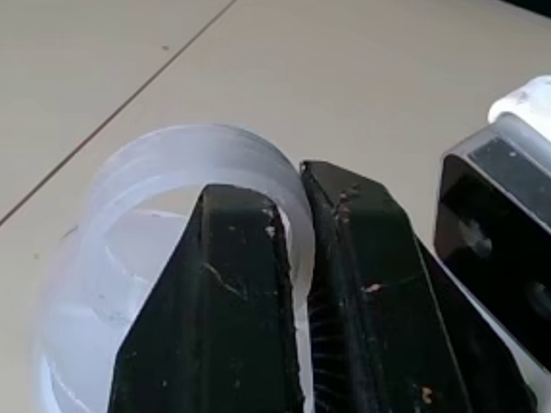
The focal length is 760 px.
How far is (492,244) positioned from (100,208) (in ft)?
0.279

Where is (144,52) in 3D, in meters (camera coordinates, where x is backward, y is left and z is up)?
(-0.523, 0.093, 0.109)

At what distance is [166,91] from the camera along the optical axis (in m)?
0.494

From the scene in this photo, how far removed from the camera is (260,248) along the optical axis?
7.6 cm

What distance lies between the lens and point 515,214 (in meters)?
0.144

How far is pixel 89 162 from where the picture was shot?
42.2 centimetres

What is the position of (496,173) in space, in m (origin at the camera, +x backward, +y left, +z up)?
(-0.146, -0.041, 0.006)

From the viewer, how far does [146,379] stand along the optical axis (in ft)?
0.214

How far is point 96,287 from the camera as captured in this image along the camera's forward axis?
0.347 feet

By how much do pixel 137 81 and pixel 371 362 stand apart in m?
0.451

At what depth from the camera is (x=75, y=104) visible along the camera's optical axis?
456mm

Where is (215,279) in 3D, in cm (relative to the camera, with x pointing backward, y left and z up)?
(-7.1, 0.6, -0.7)

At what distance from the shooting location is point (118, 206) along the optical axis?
96 millimetres

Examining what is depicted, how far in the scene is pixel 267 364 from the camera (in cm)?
6.4
